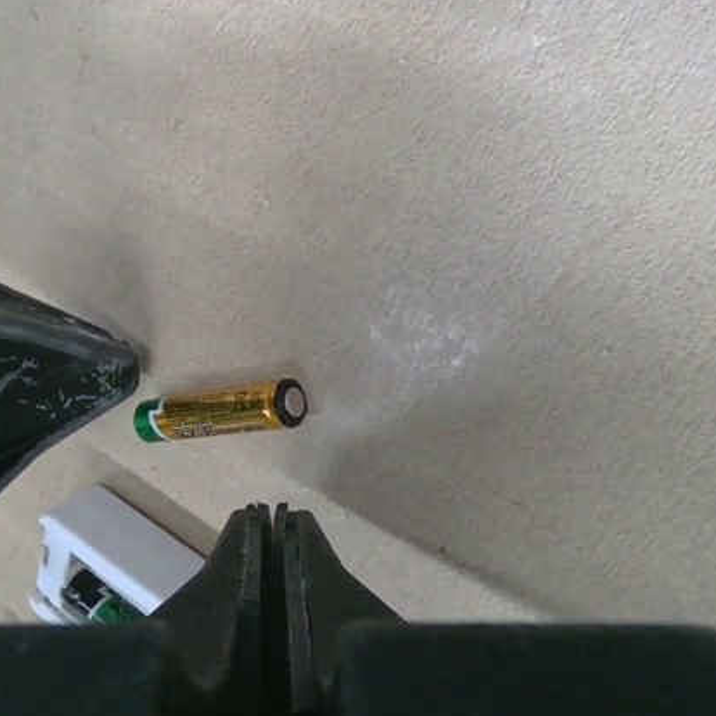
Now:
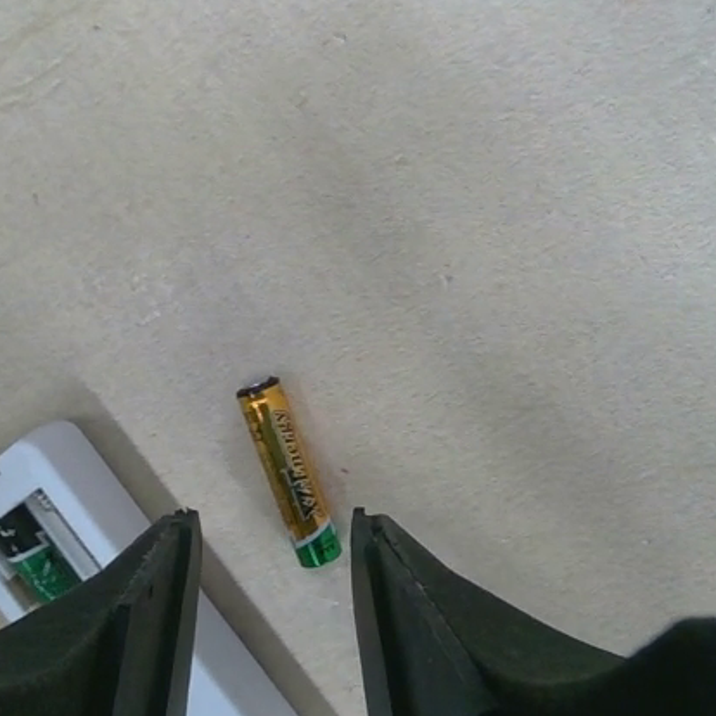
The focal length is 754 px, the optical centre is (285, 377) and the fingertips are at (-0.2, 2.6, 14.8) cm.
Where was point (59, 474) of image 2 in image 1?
[85, 541]
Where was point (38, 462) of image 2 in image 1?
[61, 529]
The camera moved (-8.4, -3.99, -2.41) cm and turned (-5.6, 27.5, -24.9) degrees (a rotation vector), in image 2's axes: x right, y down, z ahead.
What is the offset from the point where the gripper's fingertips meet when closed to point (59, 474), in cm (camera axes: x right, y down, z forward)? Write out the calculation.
Same point in image 1: (85, 541)
Lens distortion: small
Corrected for the turn = (85, 541) rotated by (5.6, -27.5, 24.9) degrees = (-441, 282)
Disparity in x = -441 - 59 = -500 px
Pixels from centre = -441 - 285 = -726 px
Depth = (focal length * move right - pixels from centre * move ahead) / disparity = (754 * (-8.4) - (-726) * (-2.41)) / (-500) = (-6333.6 - 1749.66) / (-500) = -8083.26 / (-500) = 16.2 cm
Right of the camera = (x - centre x) * depth / focal length = (59 - 285) * 16.2 / 754 = -4.9 cm
Down from the camera = (y - centre y) * depth / focal length = (474 - 377) * 16.2 / 754 = 2.1 cm
Offset = (right, down, depth) - fingertips = (-4.9, 2.1, 16.2) - (-0.2, 2.6, 14.8) = (-4.7, -0.5, 1.4) cm
Between the fingers? maybe
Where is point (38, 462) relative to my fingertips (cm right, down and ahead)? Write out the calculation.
Same point in image 1: (61, 529)
Lens distortion: small
Corrected for the turn = (61, 529) rotated by (5.6, -27.5, 24.9) degrees = (-474, 253)
Disparity in x = -474 - 38 = -512 px
Pixels from centre = -474 - 285 = -759 px
Depth = (focal length * move right - pixels from centre * move ahead) / disparity = (754 * (-8.4) - (-759) * (-2.41)) / (-512) = (-6333.6 - 1829.19) / (-512) = -8162.79 / (-512) = 15.9 cm
Right of the camera = (x - centre x) * depth / focal length = (38 - 285) * 15.9 / 754 = -5.2 cm
Down from the camera = (y - centre y) * depth / focal length = (462 - 377) * 15.9 / 754 = 1.8 cm
Offset = (right, down, depth) - fingertips = (-5.2, 1.8, 15.9) - (-0.2, 2.6, 14.8) = (-5.0, -0.8, 1.1) cm
Between the fingers? no
